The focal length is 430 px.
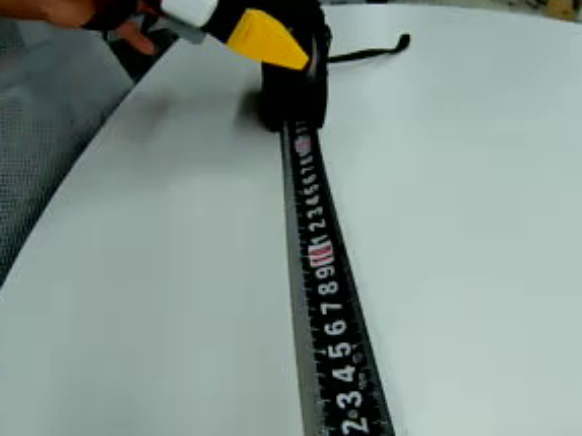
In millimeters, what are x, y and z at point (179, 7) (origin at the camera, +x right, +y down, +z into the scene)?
(-71, -126, 232)

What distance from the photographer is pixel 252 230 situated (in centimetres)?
21.8

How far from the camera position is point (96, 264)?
211 millimetres

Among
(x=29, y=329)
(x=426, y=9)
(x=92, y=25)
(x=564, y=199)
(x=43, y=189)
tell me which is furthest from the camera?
(x=426, y=9)

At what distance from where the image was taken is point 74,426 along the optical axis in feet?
0.463

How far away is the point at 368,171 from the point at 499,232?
0.282 feet

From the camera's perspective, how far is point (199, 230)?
0.733 ft

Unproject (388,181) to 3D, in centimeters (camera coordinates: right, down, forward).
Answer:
(5.5, -2.1, 24.1)

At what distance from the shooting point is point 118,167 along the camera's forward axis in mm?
285

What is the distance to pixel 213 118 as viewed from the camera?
325 millimetres

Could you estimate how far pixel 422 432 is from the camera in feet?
0.421

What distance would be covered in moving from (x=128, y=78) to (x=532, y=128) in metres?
0.396

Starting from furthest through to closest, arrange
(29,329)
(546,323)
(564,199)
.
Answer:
(564,199)
(29,329)
(546,323)

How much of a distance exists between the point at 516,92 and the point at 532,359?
0.909ft

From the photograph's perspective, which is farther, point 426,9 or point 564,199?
point 426,9

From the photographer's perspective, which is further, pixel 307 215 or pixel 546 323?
pixel 307 215

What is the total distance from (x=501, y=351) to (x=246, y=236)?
0.132 metres

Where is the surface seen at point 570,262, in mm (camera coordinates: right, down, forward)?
(137, 21, 179)

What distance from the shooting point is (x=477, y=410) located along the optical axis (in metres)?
0.131

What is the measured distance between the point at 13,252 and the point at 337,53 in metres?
0.350

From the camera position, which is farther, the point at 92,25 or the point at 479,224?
the point at 92,25

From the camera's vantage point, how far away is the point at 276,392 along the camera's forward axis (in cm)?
14.8
